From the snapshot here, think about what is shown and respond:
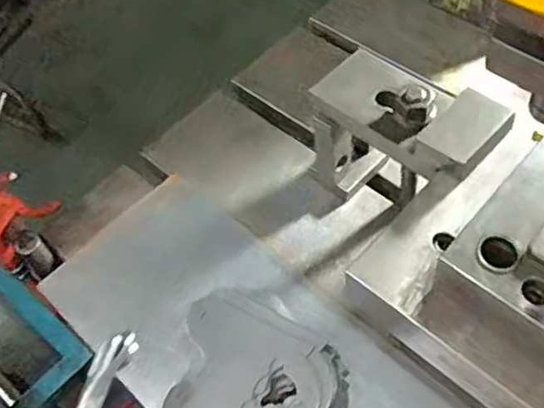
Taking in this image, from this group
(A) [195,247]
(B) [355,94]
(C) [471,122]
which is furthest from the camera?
(A) [195,247]

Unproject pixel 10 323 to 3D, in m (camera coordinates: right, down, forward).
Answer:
(-0.706, 0.319, 1.768)

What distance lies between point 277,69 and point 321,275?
345 millimetres

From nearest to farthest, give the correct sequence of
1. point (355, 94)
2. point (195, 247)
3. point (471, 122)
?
point (471, 122) < point (355, 94) < point (195, 247)

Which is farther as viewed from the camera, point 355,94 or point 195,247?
point 195,247

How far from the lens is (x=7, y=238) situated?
0.716 metres

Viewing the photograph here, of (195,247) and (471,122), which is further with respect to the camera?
(195,247)

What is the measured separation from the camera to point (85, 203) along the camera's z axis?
0.769 metres

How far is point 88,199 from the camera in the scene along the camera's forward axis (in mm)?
772

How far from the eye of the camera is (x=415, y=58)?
0.856 m

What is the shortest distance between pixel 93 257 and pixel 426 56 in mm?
501

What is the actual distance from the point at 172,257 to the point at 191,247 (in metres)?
0.024

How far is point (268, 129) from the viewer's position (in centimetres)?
78.5

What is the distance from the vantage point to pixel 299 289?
0.666 meters

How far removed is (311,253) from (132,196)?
24.4 centimetres

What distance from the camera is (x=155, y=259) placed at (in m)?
0.716

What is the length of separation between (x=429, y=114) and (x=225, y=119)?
30.4cm

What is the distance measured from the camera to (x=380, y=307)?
0.629 metres

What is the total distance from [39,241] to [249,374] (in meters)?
0.281

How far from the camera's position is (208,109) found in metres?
0.806

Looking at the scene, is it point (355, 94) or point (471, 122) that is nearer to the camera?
point (471, 122)

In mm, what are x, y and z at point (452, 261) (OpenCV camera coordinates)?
(129, 40, 451)

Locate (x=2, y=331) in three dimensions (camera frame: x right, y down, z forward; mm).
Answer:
(-723, 340, 1762)
